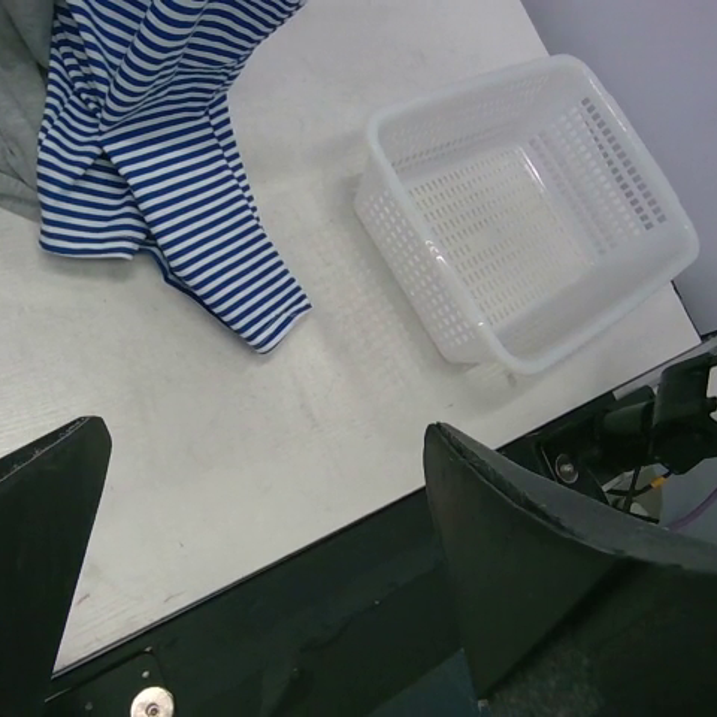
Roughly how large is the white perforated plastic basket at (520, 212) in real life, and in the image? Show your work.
Actual size ≈ 26.3 cm
Edges: (449, 90), (593, 334)
Apparent size = √((593 - 449)² + (334 - 90)²) = 283 px
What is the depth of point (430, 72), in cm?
70.6
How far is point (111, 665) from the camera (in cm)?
39.9
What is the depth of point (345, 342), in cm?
54.6
